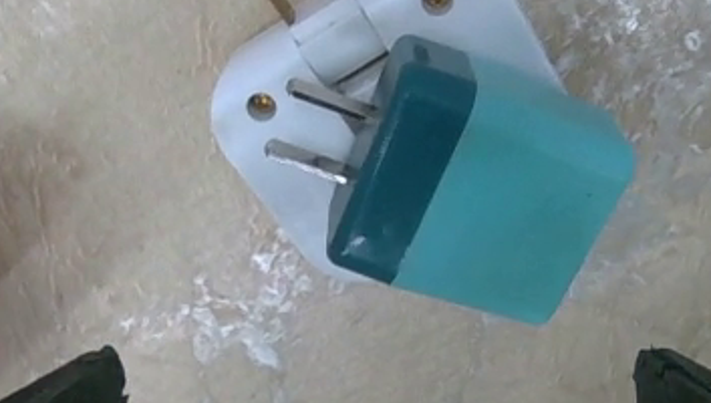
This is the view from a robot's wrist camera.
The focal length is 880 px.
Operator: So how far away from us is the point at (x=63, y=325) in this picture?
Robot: I'd say 21.8cm.
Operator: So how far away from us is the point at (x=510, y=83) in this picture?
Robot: I'd say 15.7cm.
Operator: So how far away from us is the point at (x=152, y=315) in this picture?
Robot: I'd say 21.6cm.
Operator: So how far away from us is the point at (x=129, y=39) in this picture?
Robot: I'd say 18.6cm.
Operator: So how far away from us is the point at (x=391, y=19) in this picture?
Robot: I'd say 16.7cm.
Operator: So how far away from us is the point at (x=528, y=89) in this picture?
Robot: I'd say 15.8cm.
